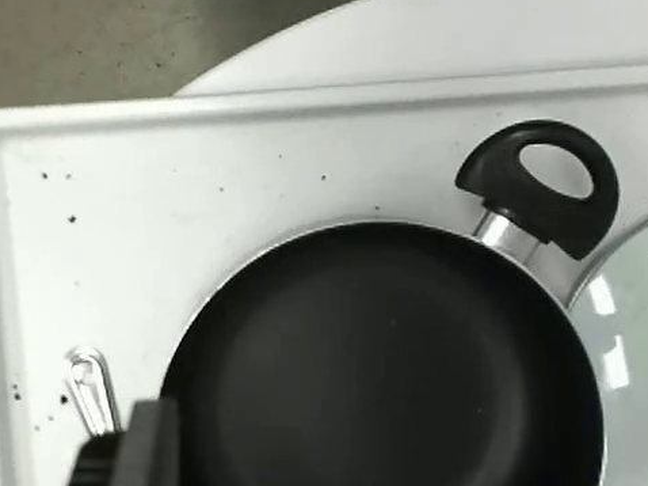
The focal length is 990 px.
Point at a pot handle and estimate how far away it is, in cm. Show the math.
Location: (565, 219)
Edge pixels: (485, 141), (615, 218)
Apparent span = sqrt((615 - 485)**2 + (218 - 141)**2) = 151 px
Physical span ~ 8.1 cm
Distance = focal length * physical span / apparent span = 990 * 8.1 / 151 = 53.1 cm
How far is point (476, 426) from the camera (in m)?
0.65
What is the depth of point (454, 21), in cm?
61.6
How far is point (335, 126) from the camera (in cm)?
62.8
